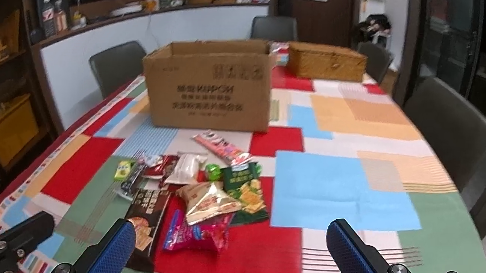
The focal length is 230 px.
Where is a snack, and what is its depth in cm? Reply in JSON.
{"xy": [205, 200], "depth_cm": 25.8}
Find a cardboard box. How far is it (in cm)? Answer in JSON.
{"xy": [199, 85], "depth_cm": 39.0}
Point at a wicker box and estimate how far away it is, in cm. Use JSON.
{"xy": [312, 61], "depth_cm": 65.6}
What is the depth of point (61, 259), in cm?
21.6
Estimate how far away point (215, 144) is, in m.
0.393
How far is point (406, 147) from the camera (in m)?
0.382
